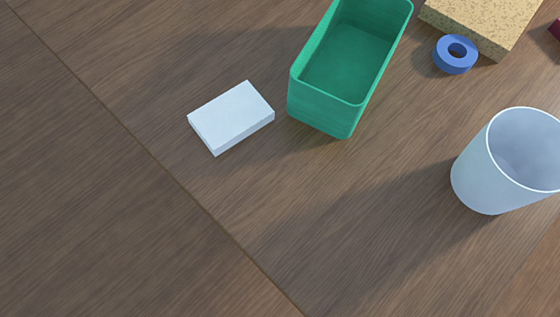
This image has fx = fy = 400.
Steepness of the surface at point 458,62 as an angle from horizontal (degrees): 0
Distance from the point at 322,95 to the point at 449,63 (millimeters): 255
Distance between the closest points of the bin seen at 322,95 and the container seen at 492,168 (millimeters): 145
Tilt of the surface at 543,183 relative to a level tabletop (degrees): 86
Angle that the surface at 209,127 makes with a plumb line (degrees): 90
